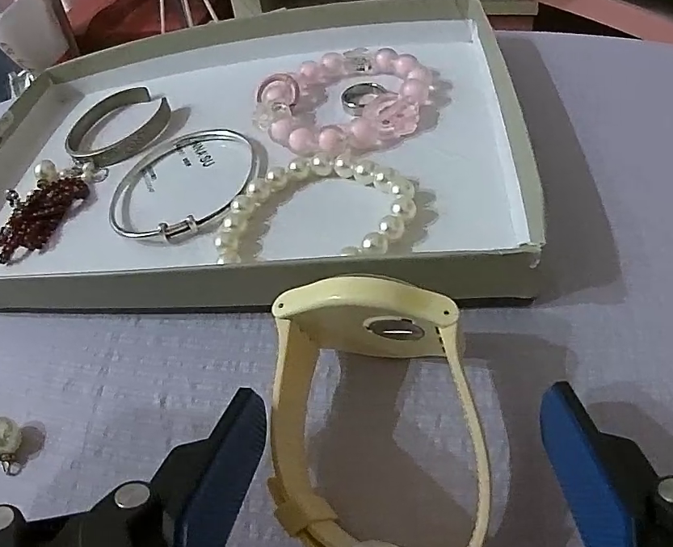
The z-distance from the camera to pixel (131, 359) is 6 inches.
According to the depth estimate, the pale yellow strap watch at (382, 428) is 5 inches from the camera.
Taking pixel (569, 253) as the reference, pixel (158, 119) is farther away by 3 inches.
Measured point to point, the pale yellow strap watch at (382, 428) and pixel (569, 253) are 3 inches apart.
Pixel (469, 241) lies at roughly 6 inches from the camera.
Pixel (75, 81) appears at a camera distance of 12 inches.
